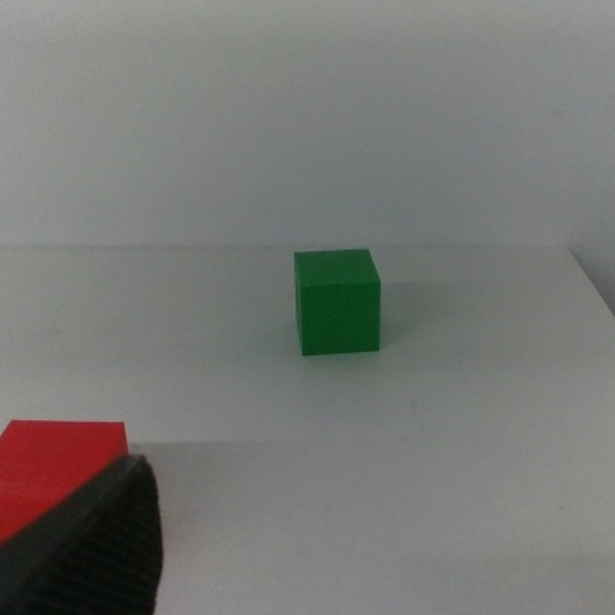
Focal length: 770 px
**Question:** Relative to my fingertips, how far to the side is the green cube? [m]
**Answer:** left 0.018 m

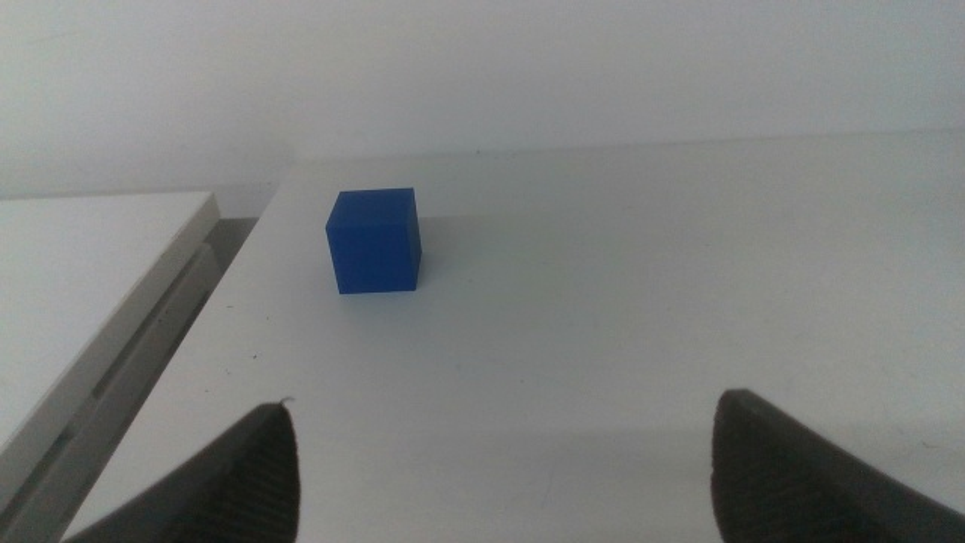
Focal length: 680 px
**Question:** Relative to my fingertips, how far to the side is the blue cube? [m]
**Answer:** left 0.069 m

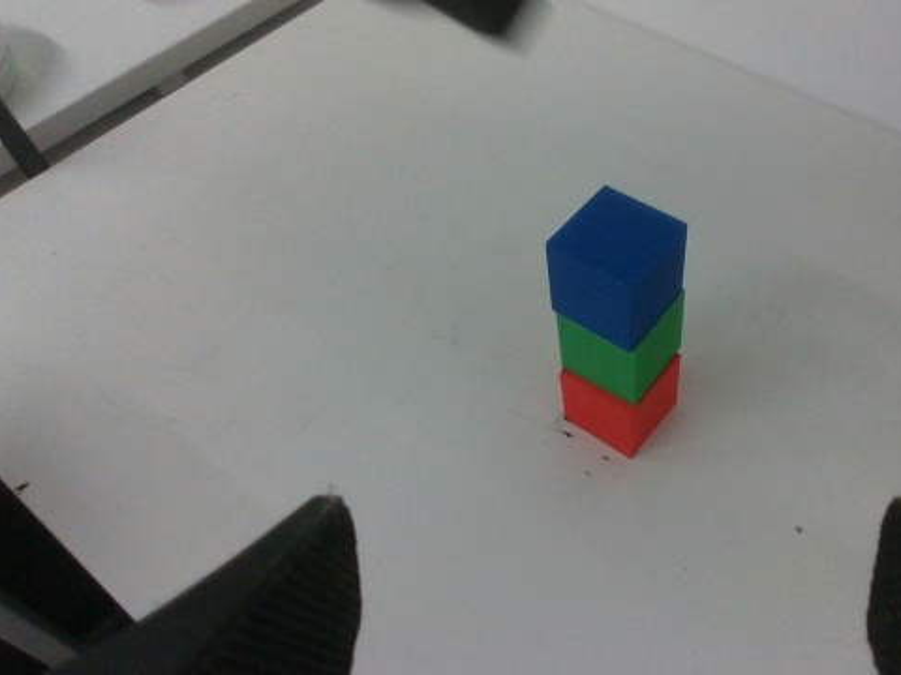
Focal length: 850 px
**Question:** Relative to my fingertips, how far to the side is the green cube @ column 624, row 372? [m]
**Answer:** right 0.021 m

